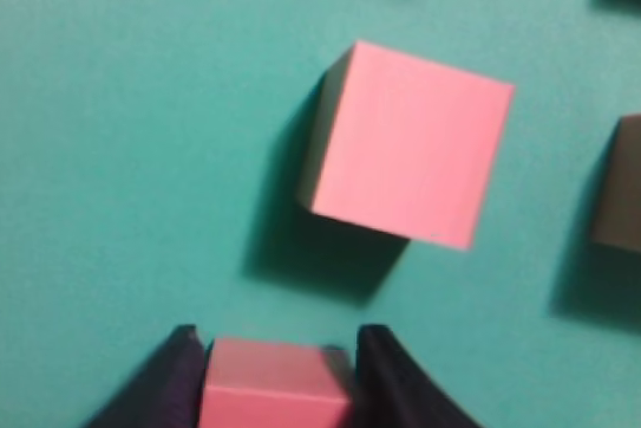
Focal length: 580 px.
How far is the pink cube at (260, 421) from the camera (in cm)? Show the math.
Physical span: about 2.6 cm
Edge pixels: (198, 418), (358, 427)
Span in the image = sqrt((358 - 198)^2 + (427 - 418)^2) = 160 px
Depth = focal length * physical span / span in the image = 580 * 2.6 / 160 = 9.4 cm
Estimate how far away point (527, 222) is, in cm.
12.5
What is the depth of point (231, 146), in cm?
11.8
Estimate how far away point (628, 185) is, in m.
0.119
